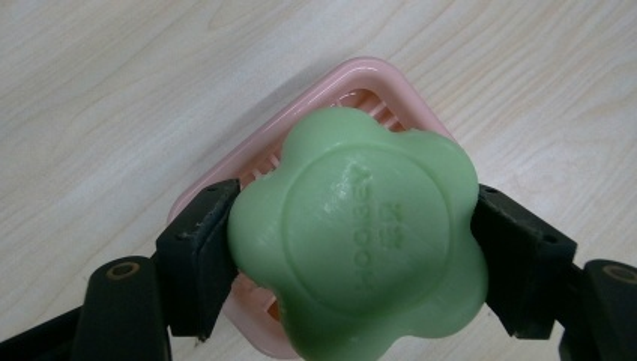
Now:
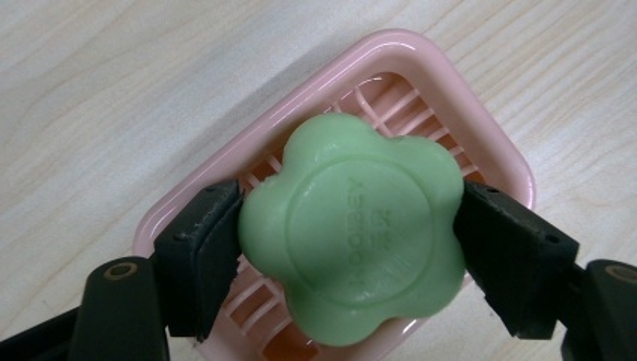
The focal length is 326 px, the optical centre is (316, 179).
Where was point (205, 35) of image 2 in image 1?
[215, 59]
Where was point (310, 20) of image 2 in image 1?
[300, 46]
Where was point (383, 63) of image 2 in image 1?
[358, 82]
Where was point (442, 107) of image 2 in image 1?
[404, 115]
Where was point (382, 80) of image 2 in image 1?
[356, 95]
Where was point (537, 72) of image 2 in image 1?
[482, 86]
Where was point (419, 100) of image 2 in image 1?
[387, 109]
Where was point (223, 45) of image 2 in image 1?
[230, 67]
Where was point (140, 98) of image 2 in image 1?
[163, 110]
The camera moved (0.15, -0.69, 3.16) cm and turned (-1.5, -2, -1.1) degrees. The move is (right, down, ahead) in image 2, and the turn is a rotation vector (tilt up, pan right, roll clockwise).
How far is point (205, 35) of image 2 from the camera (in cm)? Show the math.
In image 1: (215, 59)
Lens distortion: small
Without the rotation = (215, 59) rotated by (1.5, 2, 1.1) degrees = (229, 49)
Shift in x = 229 − 205 = 24 px
Pixels from centre = 229 − 316 = -87 px
Depth = (focal length × move right − pixels from centre × move ahead) / shift = (326 × 0.15 − (-87) × 3.16) / 24 = (48.9 − (-274.92)) / 24 = 323.82 / 24 = 13.5 cm
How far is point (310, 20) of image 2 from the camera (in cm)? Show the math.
In image 1: (300, 46)
Lens distortion: small
Without the rotation = (300, 46) rotated by (1.5, 2, 1.1) degrees = (314, 36)
Shift in y = 36 − 20 = 16 px
Pixels from centre = 36 − 179 = -143 px
Depth = (focal length × move down − pixels from centre × move ahead) / shift = (326 × (-0.69) − (-143) × 3.16) / 16 = (-224.94 − (-451.88)) / 16 = 226.94 / 16 = 14.2 cm
